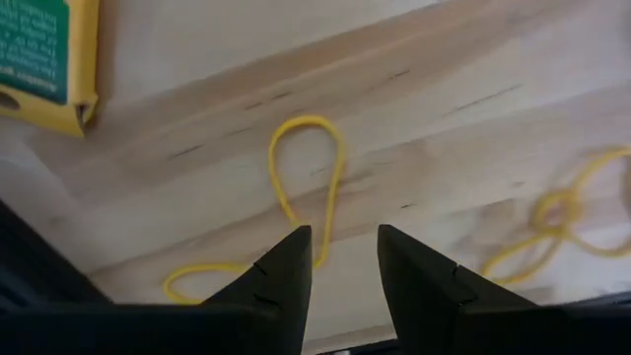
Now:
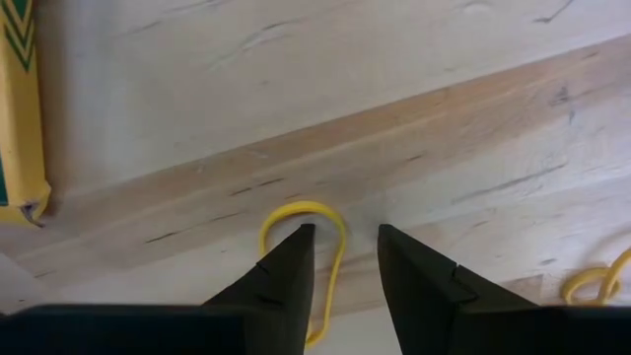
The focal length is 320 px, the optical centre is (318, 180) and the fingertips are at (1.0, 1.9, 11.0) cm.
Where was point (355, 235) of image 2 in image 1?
[351, 152]
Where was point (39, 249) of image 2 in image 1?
[78, 163]
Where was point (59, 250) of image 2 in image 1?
[94, 165]
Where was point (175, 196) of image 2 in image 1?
[198, 110]
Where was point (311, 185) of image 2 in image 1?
[314, 99]
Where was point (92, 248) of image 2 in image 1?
[122, 164]
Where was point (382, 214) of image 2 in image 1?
[374, 130]
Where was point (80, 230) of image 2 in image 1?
[114, 144]
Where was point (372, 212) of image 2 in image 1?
[366, 127]
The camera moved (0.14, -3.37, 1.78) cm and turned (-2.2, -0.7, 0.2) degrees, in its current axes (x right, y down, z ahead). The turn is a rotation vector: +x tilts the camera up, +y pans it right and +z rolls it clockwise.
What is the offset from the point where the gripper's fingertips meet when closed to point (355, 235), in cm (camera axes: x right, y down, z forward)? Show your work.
In image 1: (351, 152)
Lens distortion: small
With the camera's turn undone = (351, 152) rotated by (2.2, 0.7, -0.2) degrees = (355, 139)
Shift in y = 139 - 235 = -96 px
Pixels from centre = 139 - 180 = -41 px
Depth = (focal length * move down - pixels from centre * move ahead) / shift = (320 * (-3.37) - (-41) * 1.78) / (-96) = (-1078.4 - (-72.98)) / (-96) = -1005.42 / (-96) = 10.5 cm
Right of the camera = (x - centre x) * depth / focal length = (355 - 318) * 10.5 / 320 = 1.2 cm
Down from the camera = (y - centre y) * depth / focal length = (235 - 180) * 10.5 / 320 = 1.8 cm
Offset = (right, down, depth) - fingertips = (1.2, 1.8, 10.5) - (1.0, 1.9, 11.0) = (0.2, -0.1, -0.5) cm
Is that point where the fingertips would close? yes
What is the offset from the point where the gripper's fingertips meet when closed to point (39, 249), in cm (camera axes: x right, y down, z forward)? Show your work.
In image 1: (78, 163)
Lens distortion: small
With the camera's turn undone = (78, 163) rotated by (2.2, 0.7, -0.2) degrees = (83, 152)
Shift in y = 152 - 249 = -97 px
Pixels from centre = 152 - 180 = -28 px
Depth = (focal length * move down - pixels from centre * move ahead) / shift = (320 * (-3.37) - (-28) * 1.78) / (-97) = (-1078.4 - (-49.84)) / (-97) = -1028.56 / (-97) = 10.6 cm
Right of the camera ~ -9.4 cm
Down from the camera ~ 2.3 cm
Offset = (right, down, depth) - fingertips = (-9.4, 2.3, 10.6) - (1.0, 1.9, 11.0) = (-10.4, 0.4, -0.4) cm
Is that point where the fingertips would close? no
